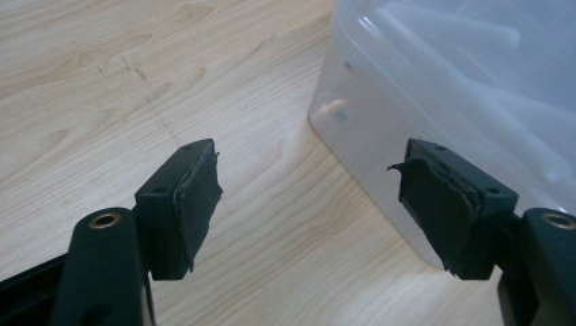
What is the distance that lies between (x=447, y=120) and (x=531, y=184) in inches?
1.65

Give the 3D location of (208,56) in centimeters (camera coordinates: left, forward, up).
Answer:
(7.2, 26.7, 9.7)

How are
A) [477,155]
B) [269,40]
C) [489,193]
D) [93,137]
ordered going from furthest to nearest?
[269,40] → [93,137] → [477,155] → [489,193]

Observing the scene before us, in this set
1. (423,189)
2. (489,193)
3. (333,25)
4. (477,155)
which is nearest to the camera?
(489,193)

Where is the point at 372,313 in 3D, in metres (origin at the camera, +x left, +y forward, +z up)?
(-0.057, 0.198, -0.101)

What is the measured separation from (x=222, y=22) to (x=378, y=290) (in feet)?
0.889

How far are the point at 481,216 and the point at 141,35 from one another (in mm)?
296

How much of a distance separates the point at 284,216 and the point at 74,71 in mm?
213

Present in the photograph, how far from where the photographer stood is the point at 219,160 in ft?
0.750

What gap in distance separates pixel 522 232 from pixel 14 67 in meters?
0.339

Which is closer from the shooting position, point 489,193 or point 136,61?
point 489,193

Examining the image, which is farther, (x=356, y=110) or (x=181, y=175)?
(x=356, y=110)

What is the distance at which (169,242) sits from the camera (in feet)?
0.241

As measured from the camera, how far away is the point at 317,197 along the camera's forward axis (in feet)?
0.739

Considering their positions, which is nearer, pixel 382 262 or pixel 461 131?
pixel 461 131

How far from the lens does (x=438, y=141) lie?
143mm

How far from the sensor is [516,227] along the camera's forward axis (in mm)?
70

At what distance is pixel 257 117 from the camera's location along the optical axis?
9.76 inches

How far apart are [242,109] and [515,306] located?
219 mm

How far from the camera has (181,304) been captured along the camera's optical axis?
185 millimetres

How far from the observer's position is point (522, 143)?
12.0cm

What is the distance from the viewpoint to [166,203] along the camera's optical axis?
70 millimetres

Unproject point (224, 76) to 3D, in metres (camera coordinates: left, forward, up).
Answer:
(0.056, 0.260, 0.076)
